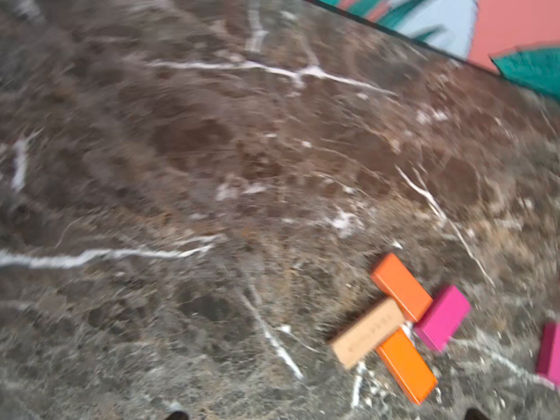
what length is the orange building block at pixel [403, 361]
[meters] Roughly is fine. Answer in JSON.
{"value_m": 0.06}

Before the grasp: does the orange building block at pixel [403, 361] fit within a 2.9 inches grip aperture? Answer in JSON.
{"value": true}

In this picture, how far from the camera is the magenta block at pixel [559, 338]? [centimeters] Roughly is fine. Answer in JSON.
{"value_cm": 34}

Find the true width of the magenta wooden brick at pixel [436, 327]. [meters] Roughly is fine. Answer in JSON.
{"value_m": 0.03}

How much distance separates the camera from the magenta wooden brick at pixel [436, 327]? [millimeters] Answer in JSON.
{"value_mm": 298}

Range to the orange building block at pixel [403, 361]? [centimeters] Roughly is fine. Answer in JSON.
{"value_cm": 28}

